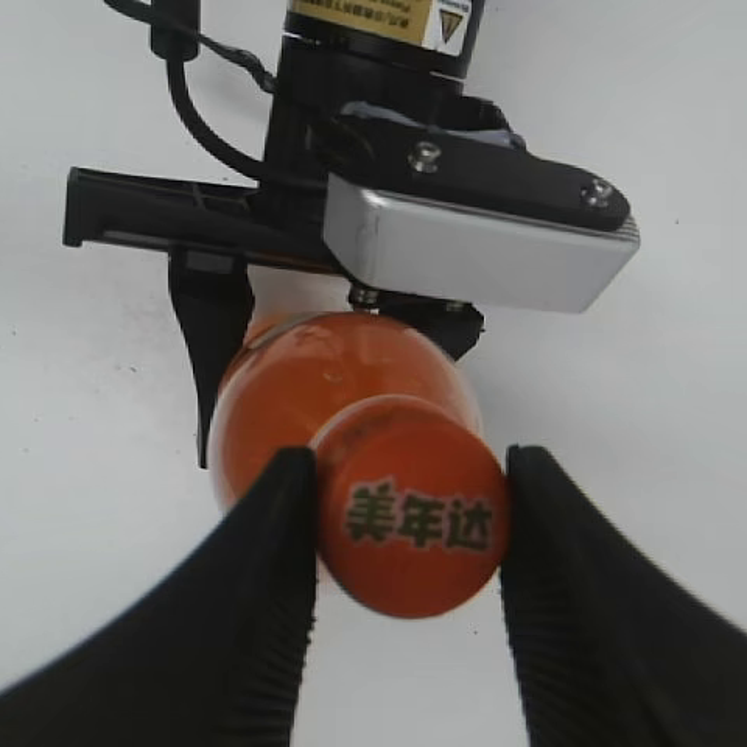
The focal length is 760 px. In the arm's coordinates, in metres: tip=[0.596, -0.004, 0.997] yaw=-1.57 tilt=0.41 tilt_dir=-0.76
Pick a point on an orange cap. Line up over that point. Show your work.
Orange cap: pixel (410, 525)
Where the gripper would land: (413, 507)
Error right in the image ≈ -0.006 m
Error up in the image ≈ 0.003 m
Image right, in the arm's axes = (cos(yaw), sin(yaw)) = (cos(-1.57), sin(-1.57)) = (0.001, -1.000)
Image up, in the arm's axes = (-sin(yaw), cos(yaw)) = (1.000, 0.001)
Move = error right × image right + error up × image up = -0.006 × (0.001, -1.000) + 0.003 × (1.000, 0.001) = (0.003, 0.006) m
Goal = tip + move = (0.596, -0.004) + (0.003, 0.006) = (0.599, 0.002) m
Distance to move = √(0.003² + 0.006²) = 0.007 m
Lined up to begin with (within 0.02 m)? 0.007 < 0.02, so yes
